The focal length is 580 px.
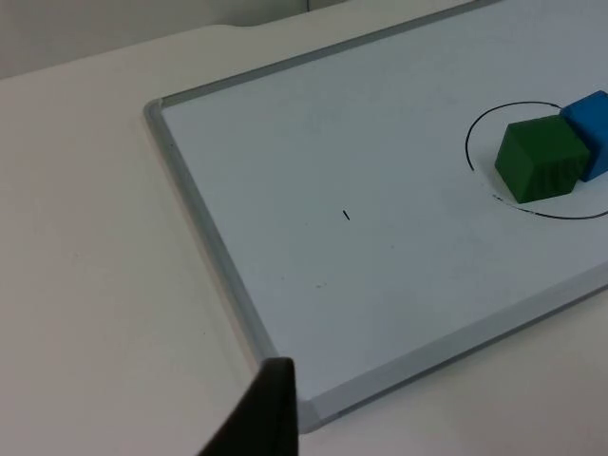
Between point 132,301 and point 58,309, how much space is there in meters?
0.057

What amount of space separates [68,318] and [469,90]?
0.446 metres

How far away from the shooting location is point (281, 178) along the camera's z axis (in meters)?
0.545

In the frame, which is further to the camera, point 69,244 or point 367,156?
point 367,156

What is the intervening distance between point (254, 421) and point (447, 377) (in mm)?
345

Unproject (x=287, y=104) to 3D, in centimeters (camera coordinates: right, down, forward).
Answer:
(-2.2, -14.1, 61.4)

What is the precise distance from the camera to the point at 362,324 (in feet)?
1.443

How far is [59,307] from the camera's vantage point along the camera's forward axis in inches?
18.24

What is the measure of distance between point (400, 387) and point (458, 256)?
12.7cm

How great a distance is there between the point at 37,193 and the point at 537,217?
1.478 ft

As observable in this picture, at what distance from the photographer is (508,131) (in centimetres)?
50.3

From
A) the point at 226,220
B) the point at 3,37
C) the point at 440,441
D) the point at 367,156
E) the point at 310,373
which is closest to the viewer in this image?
the point at 440,441

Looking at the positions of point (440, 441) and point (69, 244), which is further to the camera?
point (69, 244)

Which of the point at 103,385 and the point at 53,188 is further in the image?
the point at 53,188

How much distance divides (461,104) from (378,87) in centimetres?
8.8

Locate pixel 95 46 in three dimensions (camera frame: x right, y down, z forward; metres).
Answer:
(-0.250, -0.227, 0.693)

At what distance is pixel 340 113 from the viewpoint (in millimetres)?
601

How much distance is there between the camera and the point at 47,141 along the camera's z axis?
59.5 centimetres

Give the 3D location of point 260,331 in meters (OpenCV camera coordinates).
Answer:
(-0.036, 0.070, 0.440)

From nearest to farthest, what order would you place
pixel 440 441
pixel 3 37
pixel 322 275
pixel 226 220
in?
pixel 440 441 < pixel 322 275 < pixel 226 220 < pixel 3 37

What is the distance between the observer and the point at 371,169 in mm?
547

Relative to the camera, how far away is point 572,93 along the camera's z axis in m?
0.605

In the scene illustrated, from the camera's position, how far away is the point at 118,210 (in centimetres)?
52.9
